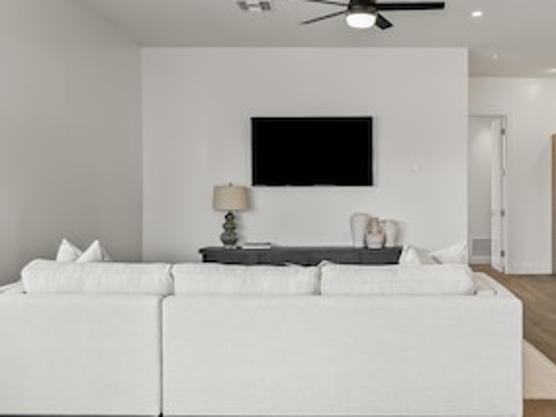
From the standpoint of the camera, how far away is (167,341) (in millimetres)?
2956

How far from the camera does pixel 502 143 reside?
8.04 metres

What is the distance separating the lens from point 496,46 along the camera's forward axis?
6122 millimetres

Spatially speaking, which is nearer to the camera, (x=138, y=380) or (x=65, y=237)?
(x=138, y=380)

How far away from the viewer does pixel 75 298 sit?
3.01m

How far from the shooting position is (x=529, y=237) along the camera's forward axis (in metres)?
7.92

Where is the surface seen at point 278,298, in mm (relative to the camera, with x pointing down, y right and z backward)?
(436, 12, -2912)

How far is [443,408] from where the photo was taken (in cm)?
285

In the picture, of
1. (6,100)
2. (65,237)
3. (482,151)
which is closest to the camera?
(6,100)

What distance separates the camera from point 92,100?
529 cm

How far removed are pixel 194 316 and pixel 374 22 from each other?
8.61 ft

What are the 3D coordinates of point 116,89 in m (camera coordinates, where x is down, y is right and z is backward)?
(-1.14, -1.52, -5.84)

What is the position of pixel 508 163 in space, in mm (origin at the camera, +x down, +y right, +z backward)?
(-607, 3112, -7902)

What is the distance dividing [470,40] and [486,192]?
3818mm

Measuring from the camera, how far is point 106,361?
9.84 feet

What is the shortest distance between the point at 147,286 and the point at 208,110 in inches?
147

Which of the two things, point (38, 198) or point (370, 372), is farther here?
point (38, 198)

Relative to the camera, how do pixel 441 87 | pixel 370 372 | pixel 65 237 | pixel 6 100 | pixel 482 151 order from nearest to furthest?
pixel 370 372, pixel 6 100, pixel 65 237, pixel 441 87, pixel 482 151

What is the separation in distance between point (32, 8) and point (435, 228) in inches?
167

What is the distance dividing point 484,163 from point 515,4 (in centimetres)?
475

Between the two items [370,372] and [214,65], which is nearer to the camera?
[370,372]

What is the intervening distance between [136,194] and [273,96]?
1773 millimetres

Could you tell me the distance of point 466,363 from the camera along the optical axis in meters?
2.83
